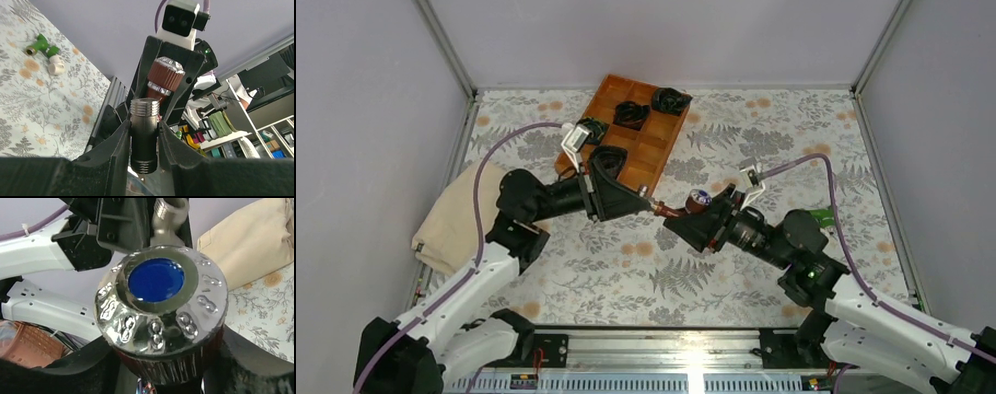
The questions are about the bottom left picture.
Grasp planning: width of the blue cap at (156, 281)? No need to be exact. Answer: 0.02 metres
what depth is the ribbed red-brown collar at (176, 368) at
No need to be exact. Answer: 0.08 metres
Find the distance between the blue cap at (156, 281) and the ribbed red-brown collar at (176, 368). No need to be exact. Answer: 0.03 metres
